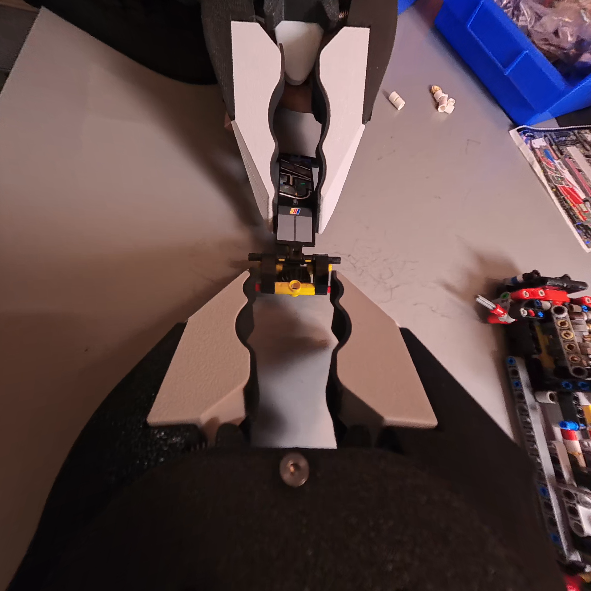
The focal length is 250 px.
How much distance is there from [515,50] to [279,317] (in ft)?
1.249

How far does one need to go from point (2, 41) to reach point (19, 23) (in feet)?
0.075

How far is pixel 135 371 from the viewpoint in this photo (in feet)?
0.244

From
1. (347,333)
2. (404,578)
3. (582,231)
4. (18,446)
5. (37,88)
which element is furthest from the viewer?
(582,231)

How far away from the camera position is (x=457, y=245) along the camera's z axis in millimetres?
218

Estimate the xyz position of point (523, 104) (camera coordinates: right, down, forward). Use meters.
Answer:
(0.259, -0.217, 0.281)

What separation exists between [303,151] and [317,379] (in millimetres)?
182

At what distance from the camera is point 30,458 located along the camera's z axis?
112mm

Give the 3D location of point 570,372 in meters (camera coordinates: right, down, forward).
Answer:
(0.177, 0.049, 0.159)

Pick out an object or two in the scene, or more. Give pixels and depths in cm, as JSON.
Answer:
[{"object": "yellow-and-black axle block", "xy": [292, 275], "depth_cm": 15.1}, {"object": "booklet", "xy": [563, 179], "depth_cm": 29.1}, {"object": "grey desk", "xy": [128, 191], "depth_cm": 16.2}]

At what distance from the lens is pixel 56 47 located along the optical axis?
18.2 centimetres

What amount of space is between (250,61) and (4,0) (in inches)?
8.83

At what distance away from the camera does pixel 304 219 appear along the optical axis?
15.6 cm

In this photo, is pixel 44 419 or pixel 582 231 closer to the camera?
pixel 44 419

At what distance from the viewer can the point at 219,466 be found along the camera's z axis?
1.96 inches

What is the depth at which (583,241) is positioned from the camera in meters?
0.263

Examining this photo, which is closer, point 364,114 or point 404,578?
point 404,578

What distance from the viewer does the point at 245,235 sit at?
17.2cm
